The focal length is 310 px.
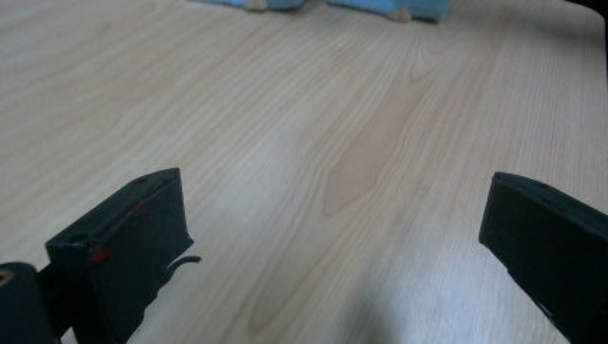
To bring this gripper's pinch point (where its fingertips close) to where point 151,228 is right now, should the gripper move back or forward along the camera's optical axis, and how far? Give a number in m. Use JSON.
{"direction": "back", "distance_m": 0.038}

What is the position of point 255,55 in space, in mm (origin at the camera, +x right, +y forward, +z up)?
(-35, 226, 85)

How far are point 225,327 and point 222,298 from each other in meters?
0.011

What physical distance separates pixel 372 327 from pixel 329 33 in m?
0.218

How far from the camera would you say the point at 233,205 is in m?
0.148

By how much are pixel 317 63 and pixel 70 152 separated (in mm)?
161

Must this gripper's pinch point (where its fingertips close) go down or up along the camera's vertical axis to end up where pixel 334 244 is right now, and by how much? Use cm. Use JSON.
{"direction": "down", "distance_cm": 2.5}

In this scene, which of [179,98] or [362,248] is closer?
[362,248]

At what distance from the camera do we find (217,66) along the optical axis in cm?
21.5

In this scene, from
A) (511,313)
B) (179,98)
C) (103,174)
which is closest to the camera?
(511,313)

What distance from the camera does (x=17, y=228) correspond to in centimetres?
13.4

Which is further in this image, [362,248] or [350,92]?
[350,92]

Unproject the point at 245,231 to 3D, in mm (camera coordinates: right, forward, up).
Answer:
(-26, 141, -27)

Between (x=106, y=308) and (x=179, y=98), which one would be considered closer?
(x=106, y=308)

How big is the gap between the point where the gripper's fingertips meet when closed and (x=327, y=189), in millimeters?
44

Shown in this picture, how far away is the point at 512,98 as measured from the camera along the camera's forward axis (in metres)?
0.217

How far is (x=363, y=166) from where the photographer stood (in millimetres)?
169

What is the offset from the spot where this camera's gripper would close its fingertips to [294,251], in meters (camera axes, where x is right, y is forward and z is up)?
(-0.014, 0.023, -0.027)

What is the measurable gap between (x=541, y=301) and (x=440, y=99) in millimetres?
165

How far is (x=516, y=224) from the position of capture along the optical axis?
75 millimetres

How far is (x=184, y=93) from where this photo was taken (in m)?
0.195

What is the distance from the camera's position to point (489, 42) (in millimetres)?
263

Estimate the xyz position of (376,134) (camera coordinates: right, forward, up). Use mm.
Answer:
(43, 185, 23)

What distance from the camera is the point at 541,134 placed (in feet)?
0.643

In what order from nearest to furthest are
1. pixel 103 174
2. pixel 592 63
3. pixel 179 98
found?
pixel 103 174 < pixel 179 98 < pixel 592 63

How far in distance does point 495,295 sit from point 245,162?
0.130 m

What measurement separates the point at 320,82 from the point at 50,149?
6.29 inches
